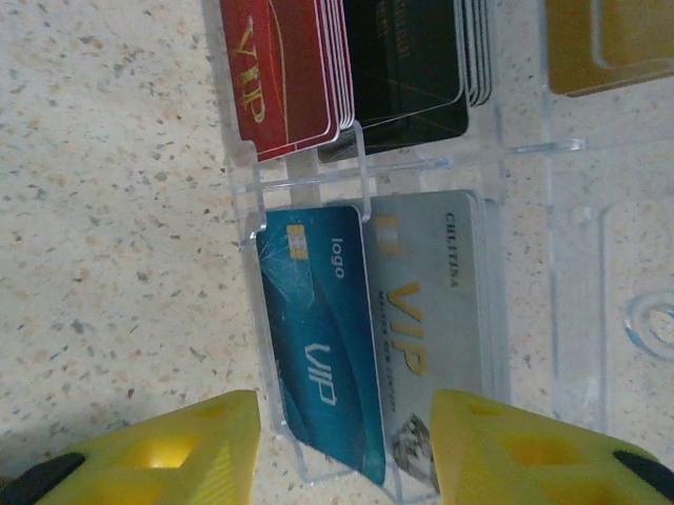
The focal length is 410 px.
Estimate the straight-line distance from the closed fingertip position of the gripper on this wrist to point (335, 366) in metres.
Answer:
0.036

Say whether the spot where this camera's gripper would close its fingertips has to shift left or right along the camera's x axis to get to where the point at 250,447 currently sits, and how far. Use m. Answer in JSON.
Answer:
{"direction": "left", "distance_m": 0.020}

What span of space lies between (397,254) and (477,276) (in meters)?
0.023

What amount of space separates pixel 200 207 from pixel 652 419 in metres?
0.263

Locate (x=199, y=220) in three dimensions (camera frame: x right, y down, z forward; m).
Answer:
(-0.049, -0.013, 0.146)

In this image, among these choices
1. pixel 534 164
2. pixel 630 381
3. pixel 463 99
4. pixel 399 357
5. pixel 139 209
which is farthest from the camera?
pixel 630 381

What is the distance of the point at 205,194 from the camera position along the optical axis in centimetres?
14.5

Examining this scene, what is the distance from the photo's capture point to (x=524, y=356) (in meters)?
0.196

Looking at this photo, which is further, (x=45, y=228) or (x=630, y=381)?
(x=630, y=381)

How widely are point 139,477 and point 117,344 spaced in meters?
0.098

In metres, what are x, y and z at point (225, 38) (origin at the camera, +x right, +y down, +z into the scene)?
(-0.036, -0.069, 0.130)

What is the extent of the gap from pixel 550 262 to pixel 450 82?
0.133 metres

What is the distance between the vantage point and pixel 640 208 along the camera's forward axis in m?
0.207

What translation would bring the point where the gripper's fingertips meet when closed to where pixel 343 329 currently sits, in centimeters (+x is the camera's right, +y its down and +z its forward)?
(0.0, -1.3, 3.0)

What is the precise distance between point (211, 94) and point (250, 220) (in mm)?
45

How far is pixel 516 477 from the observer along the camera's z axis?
0.187 ft

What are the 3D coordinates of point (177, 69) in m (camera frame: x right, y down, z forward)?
(-0.054, -0.063, 0.138)

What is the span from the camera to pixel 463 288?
0.101 metres

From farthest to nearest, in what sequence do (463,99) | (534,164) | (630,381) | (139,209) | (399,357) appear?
(630,381)
(534,164)
(139,209)
(399,357)
(463,99)

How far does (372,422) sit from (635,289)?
6.80 inches

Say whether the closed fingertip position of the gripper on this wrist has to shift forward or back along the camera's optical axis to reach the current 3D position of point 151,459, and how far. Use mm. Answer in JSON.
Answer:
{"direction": "back", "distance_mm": 21}

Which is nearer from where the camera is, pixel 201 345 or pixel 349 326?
pixel 349 326

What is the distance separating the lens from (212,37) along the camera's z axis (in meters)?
0.139

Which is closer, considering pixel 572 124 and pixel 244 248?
pixel 244 248

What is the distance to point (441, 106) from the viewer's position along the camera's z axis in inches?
3.73

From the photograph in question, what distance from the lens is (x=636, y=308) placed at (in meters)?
0.214

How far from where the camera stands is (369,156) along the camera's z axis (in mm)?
116
